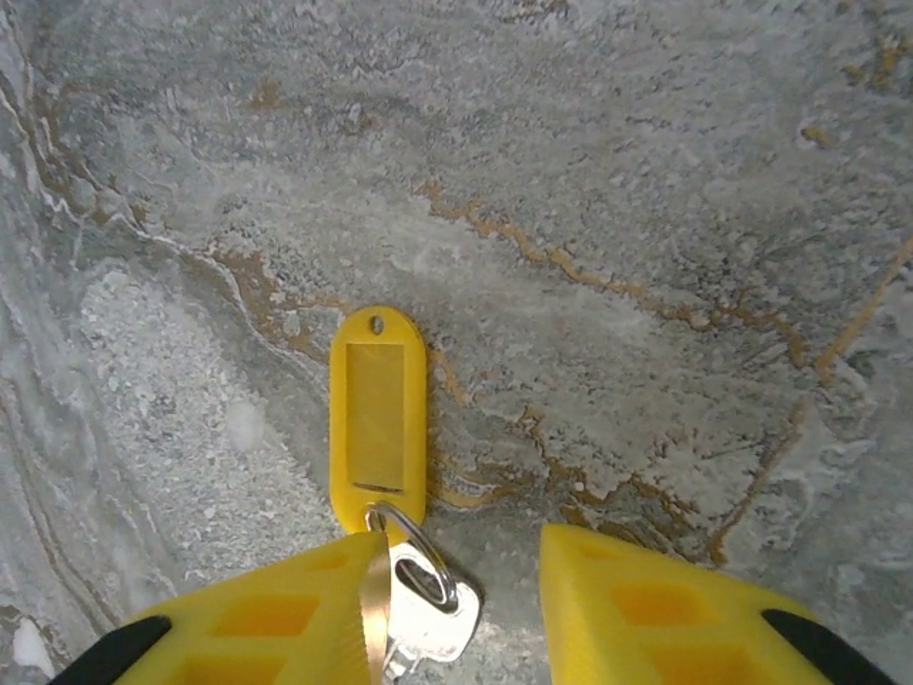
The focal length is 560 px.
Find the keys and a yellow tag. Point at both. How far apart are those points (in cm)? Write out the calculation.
Keys: pixel (425, 611), depth ≈ 11.4 cm
Yellow tag: pixel (378, 425), depth ≈ 11.4 cm
Offset in the image plane ≈ 3.9 cm
Depth offset = 11.4 - 11.4 = 0.0 cm
Distance = √(offset in the image plane² + depth offset²) = √(3.9² + 0.0²) = 3.9 cm
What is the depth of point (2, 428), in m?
0.175
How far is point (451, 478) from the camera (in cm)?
11.0
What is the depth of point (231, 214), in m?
0.127
